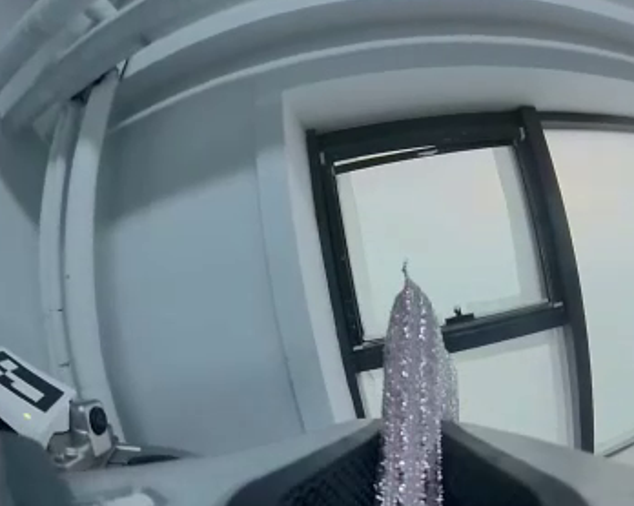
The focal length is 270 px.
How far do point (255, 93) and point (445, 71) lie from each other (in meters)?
0.613

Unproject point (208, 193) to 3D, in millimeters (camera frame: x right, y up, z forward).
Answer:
(-332, 178, 867)

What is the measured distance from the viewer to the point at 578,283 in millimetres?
724

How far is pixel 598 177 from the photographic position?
81.6 cm

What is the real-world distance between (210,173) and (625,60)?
5.570ft

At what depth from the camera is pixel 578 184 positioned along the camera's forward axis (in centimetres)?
84.4

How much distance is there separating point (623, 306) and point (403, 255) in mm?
1079

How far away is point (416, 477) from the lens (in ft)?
0.217

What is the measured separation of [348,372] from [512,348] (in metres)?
0.665

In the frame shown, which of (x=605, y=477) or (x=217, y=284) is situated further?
(x=217, y=284)

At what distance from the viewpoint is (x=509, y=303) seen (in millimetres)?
900

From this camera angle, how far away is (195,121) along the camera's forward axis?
928 millimetres

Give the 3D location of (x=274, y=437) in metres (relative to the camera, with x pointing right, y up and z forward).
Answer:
(-0.154, -0.520, 0.720)

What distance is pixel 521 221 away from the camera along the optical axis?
3.021 ft

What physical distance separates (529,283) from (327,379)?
0.885 m

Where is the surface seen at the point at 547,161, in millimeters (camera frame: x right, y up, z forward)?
(888, 412, 822)

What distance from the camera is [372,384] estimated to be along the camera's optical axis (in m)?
0.964

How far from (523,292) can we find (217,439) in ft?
4.071

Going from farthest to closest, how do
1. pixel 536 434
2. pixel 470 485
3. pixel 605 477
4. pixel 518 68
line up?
pixel 536 434 > pixel 518 68 > pixel 470 485 > pixel 605 477

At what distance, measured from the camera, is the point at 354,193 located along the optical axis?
1.112m

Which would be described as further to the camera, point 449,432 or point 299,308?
point 299,308

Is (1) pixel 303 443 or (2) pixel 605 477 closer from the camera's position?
(2) pixel 605 477

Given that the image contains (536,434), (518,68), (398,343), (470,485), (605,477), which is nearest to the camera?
(605,477)
